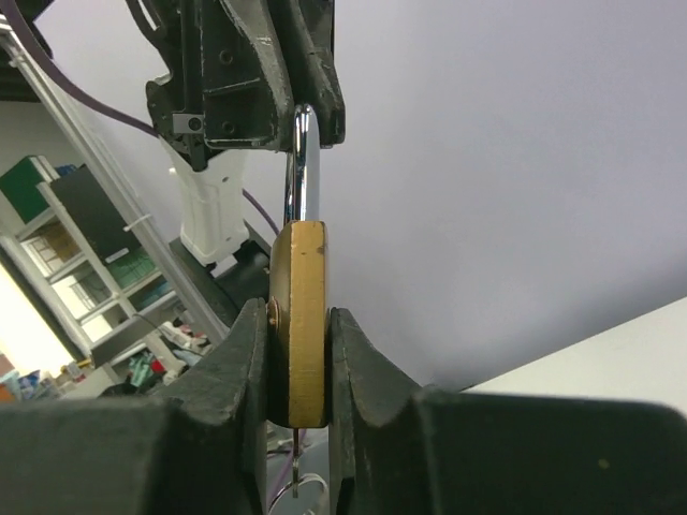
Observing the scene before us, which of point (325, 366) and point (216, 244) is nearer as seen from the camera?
point (325, 366)

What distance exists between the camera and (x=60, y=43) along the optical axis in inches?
29.28

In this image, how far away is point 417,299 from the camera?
2.663 ft

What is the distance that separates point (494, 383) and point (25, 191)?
9.102 feet

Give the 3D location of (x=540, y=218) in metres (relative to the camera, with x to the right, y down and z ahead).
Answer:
(0.306, -0.061, 0.747)

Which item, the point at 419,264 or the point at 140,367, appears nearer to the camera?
the point at 419,264

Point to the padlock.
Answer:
(301,322)

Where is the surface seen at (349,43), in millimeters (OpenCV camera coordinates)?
(8, -322, 699)

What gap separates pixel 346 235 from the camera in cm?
79.2

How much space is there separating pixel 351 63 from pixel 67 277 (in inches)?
107.10

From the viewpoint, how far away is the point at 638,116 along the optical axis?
688 millimetres

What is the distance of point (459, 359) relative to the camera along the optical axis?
83.7 centimetres

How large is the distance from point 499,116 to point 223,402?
0.722 meters

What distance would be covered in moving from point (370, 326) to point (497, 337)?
0.216 metres

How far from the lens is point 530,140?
2.339 ft

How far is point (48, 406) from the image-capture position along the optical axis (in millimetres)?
32

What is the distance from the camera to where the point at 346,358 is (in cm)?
9.7

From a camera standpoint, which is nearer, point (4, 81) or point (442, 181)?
point (442, 181)
